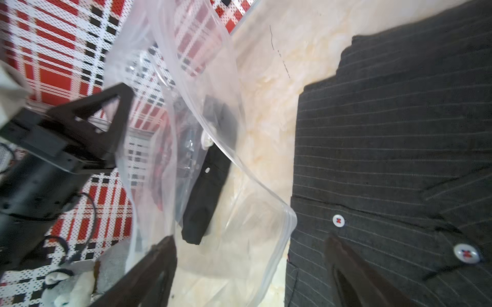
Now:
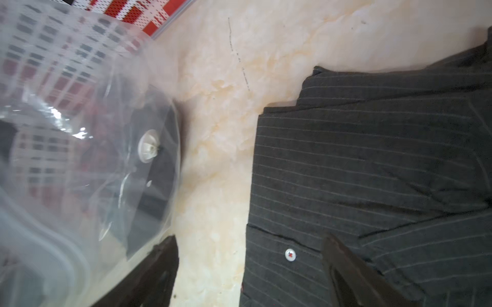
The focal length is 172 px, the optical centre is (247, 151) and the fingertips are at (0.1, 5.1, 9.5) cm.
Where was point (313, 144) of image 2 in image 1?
[356, 105]
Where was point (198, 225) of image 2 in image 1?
[246, 205]
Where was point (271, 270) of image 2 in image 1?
[318, 238]
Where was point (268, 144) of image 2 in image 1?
[309, 117]
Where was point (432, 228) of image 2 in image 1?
out of view
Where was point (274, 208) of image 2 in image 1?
[318, 175]
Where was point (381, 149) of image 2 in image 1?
[437, 89]
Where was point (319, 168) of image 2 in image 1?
[364, 127]
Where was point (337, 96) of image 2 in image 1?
[378, 53]
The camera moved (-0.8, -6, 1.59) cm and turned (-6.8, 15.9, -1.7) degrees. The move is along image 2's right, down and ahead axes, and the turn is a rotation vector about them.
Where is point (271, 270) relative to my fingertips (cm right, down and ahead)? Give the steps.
Same point in image 1: (318, 238)
Lens distortion: small
With the camera's turn undone = (318, 238) rotated by (6.8, -15.9, 1.7) degrees = (263, 210)
Parallax in y = 210 − 270 = -60 px
Pixels from centre = 210 − 151 = 59 px
Depth = (focal length × move down − pixels from centre × move ahead) ÷ parallax = (172 × (-6) − 59 × 1.59) ÷ (-60) = (-1032 − 93.81) ÷ (-60) = -1125.81 ÷ (-60) = 18.8 cm
Right of the camera ≈ 2.6 cm
Down from the camera ≈ 12.2 cm
Offset = (right, down, depth) − fingertips = (2.6, 12.2, 18.8) − (0.1, 5.1, 9.5) = (2.5, 7.1, 9.3) cm
Is that point where the fingertips would close? no
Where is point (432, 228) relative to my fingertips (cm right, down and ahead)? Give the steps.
Same point in image 1: out of view, so can't triangulate
Estimated depth ≈ 13.5 cm
Right of the camera ≈ 14.5 cm
Down from the camera ≈ 5.7 cm
Offset = (right, down, depth) − fingertips = (14.5, 5.7, 13.5) − (0.1, 5.1, 9.5) = (14.4, 0.6, 4.0) cm
Is that point where the fingertips would close? no
